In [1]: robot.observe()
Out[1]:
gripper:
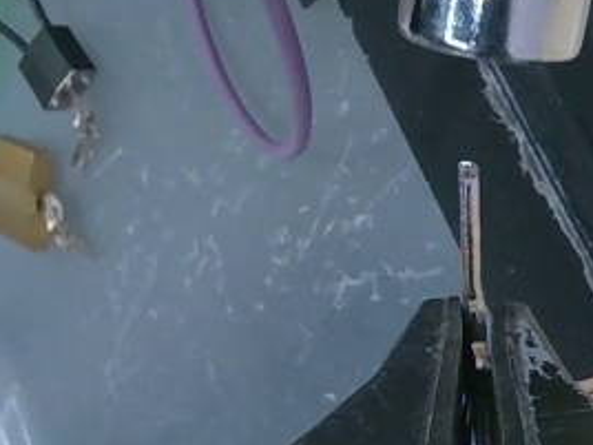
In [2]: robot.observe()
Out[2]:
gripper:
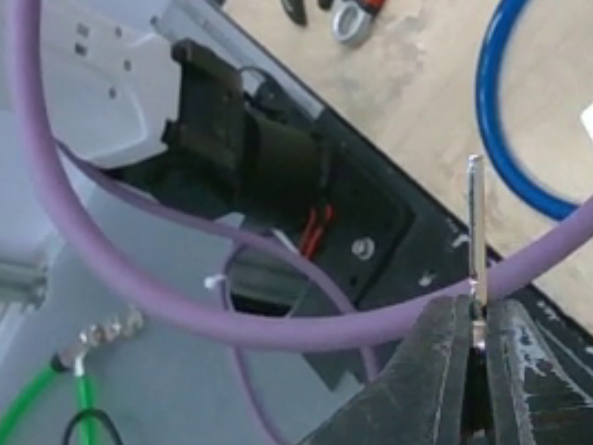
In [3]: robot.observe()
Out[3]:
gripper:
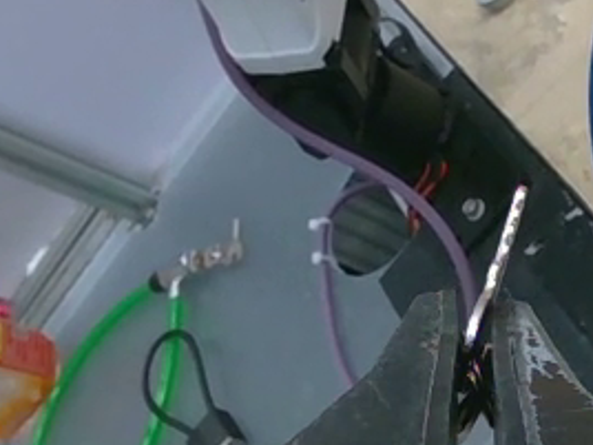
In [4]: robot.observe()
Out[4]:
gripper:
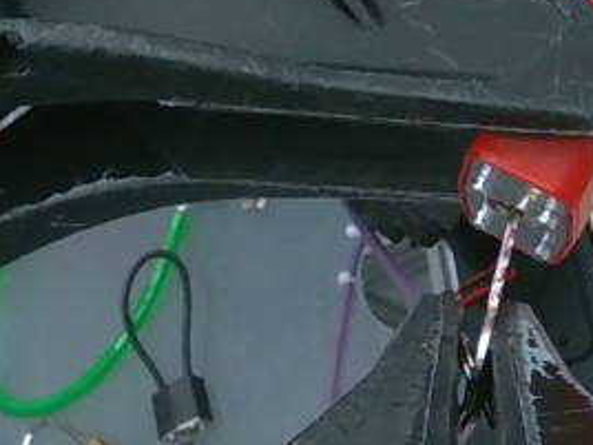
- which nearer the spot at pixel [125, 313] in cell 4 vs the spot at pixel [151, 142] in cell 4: the spot at pixel [151, 142] in cell 4
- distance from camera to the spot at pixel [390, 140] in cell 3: 578 mm
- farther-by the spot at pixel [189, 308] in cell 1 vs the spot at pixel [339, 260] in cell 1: 85 mm
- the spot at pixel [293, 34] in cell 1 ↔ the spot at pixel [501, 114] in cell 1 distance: 113 mm
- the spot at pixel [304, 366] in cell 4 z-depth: 616 mm
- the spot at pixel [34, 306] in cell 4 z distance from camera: 810 mm
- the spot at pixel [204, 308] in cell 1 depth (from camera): 484 mm
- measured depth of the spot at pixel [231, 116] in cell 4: 168 mm
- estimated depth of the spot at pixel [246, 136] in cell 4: 167 mm
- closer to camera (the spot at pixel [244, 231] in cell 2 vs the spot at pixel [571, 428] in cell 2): the spot at pixel [571, 428] in cell 2
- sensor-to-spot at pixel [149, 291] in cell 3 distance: 839 mm
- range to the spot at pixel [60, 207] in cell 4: 174 mm
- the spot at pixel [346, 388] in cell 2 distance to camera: 579 mm
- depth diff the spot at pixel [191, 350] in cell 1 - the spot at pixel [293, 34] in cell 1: 86 mm
